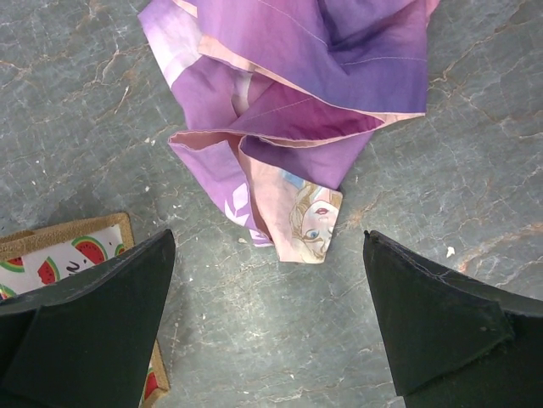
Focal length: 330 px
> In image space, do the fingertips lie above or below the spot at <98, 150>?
Below.
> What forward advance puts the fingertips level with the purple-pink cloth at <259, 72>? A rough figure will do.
20 cm.
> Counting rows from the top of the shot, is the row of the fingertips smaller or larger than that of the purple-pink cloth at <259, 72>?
Larger.
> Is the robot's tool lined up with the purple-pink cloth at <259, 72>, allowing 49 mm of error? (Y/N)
Y.
